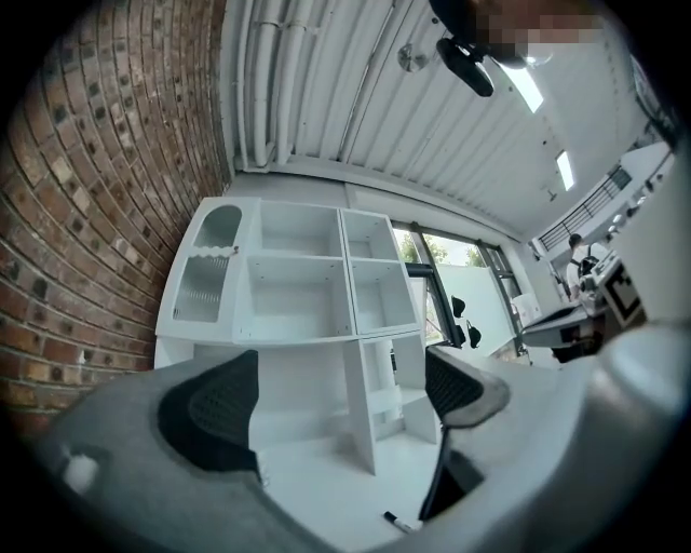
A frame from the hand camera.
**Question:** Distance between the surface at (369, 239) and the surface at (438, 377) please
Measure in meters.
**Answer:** 1.03

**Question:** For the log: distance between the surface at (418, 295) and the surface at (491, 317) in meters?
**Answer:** 1.39

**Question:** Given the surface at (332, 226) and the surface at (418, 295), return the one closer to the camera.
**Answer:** surface at (332, 226)

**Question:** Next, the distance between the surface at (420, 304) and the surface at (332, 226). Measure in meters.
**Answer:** 1.31

